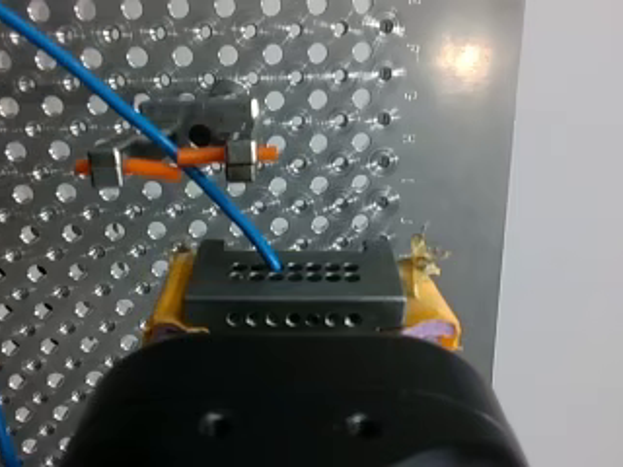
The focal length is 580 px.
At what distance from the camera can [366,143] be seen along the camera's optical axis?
278mm

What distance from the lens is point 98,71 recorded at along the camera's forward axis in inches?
10.24

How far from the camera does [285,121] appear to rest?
0.893 feet

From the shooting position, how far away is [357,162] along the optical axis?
0.921ft

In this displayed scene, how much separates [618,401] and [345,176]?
217 mm

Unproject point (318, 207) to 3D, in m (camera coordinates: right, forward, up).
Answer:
(0.003, 0.286, 0.013)

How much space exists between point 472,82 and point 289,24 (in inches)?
3.47

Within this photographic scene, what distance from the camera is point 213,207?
281 millimetres

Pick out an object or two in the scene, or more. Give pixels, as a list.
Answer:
- blue cable [203, 185]
- post clip [197, 121]
- black connector [285, 277]

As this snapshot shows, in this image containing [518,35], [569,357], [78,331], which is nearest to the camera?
[518,35]

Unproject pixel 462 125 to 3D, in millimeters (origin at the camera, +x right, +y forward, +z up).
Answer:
(71, 279, 51)

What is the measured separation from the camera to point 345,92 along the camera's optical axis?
27.1 centimetres

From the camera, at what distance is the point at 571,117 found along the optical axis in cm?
29.1

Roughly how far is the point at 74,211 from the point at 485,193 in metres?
0.200

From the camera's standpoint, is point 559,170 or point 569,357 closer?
point 559,170

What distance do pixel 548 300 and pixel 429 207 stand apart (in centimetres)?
9.2

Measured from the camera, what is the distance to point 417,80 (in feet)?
0.890

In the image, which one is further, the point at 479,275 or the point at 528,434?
the point at 528,434
